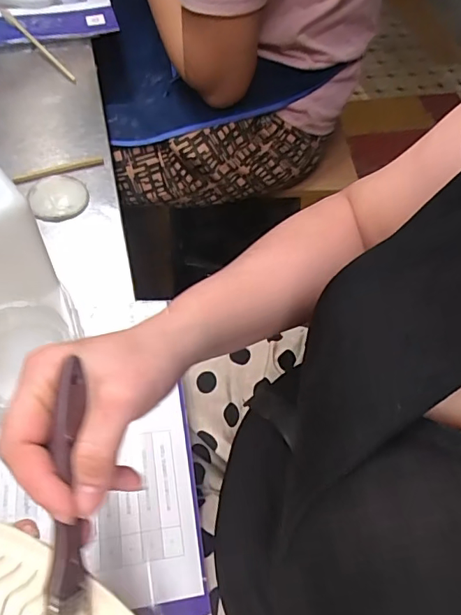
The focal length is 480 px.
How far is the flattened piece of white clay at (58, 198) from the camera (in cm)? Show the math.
Endpoints: (27, 198), (89, 198)
Physical size ≈ 7.5 cm
Apparent size = 89 − 27 = 62 px
Distance from the camera = focal length × physical size / apparent size = 480 × 7.5 / 62 = 58.1 cm
